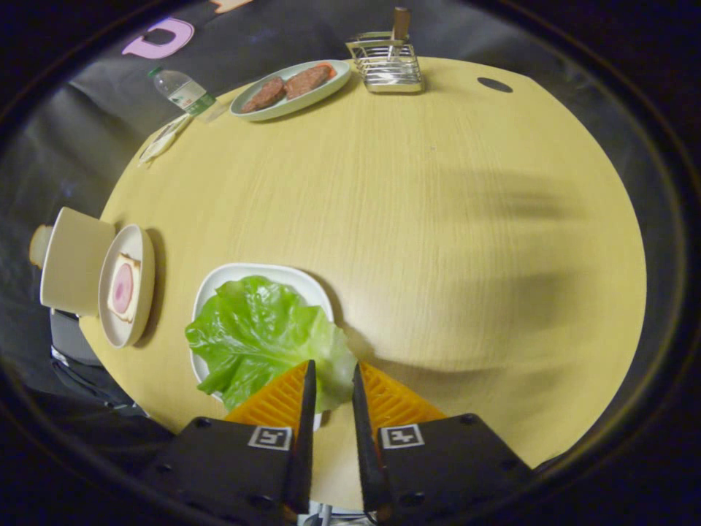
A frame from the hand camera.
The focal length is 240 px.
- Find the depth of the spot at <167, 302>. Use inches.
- It's roughly 8.9 in from the lens.
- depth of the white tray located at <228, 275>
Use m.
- Depth: 0.194 m.
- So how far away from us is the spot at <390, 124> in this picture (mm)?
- Looks like 227 mm.
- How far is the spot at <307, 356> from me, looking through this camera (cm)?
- It's about 14.8 cm away.
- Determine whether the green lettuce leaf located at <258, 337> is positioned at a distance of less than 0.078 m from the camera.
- No
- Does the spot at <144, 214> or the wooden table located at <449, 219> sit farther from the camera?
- The spot at <144, 214> is deeper.
